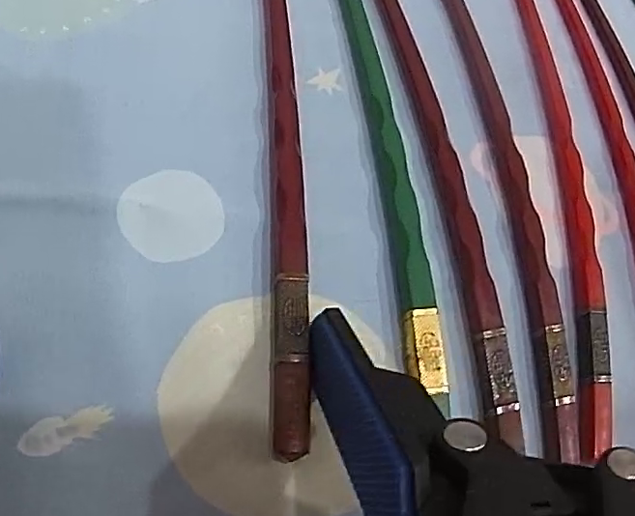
> Find the real distance, not the image one, between the spot at pixel 232,410 and the spot at pixel 524,71.
0.139 m
> What's the z-distance of the spot at pixel 607,415 from the camera?
0.139 m
> Give the 3D distance separating the spot at pixel 400,437 and the spot at pixel 370,275.
0.059 m
> Is the gap between the camera and the spot at pixel 524,71 smaller than 0.082 m? Yes or no?
no
> What's the distance from my viewpoint to the spot at pixel 370,275?
0.141 m
